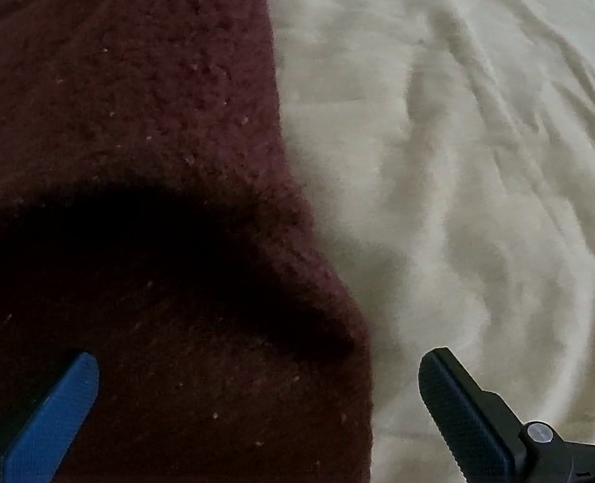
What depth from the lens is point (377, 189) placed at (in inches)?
5.39

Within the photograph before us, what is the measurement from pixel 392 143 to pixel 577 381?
12.7 centimetres

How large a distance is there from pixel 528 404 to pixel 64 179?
18.9cm

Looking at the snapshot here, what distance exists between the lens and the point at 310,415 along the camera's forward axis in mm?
110

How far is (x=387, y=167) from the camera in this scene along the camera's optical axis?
0.139 metres

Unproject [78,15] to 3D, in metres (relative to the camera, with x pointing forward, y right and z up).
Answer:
(0.144, -0.105, 0.112)

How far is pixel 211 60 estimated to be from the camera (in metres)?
0.117

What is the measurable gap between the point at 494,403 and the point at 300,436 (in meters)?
0.058

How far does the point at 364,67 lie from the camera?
14.8 cm

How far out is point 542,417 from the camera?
0.395 ft

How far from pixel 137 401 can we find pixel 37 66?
0.156 metres

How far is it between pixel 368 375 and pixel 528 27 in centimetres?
19.5

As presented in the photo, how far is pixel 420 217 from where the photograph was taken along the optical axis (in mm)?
135

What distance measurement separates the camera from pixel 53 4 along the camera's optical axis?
0.147 meters

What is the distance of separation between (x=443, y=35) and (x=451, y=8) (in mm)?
24

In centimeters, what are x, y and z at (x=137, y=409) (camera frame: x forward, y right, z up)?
(10.9, -5.1, -5.5)

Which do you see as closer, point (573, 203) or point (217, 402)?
point (217, 402)

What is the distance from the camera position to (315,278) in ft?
0.386

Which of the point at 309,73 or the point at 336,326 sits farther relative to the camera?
the point at 309,73

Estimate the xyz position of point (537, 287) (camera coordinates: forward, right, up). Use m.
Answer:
(0.131, 0.095, -0.018)
